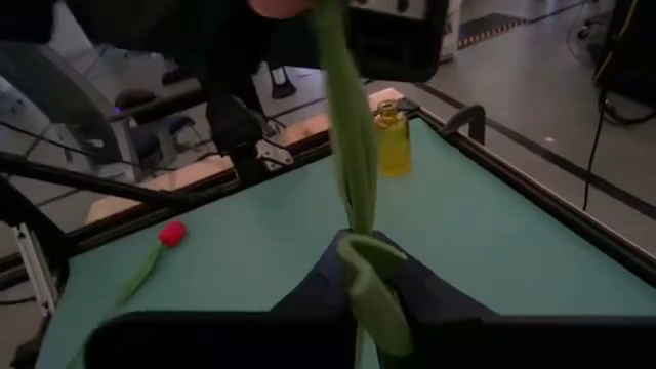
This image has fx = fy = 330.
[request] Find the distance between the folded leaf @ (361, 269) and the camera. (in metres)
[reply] 0.077 m
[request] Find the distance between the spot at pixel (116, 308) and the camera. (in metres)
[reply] 0.487 m
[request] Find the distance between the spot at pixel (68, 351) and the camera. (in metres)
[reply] 0.449 m
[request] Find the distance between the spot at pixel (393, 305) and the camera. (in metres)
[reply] 0.068 m
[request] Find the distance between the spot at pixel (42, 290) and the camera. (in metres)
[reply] 0.522 m
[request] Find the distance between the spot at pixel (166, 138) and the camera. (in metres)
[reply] 1.601 m
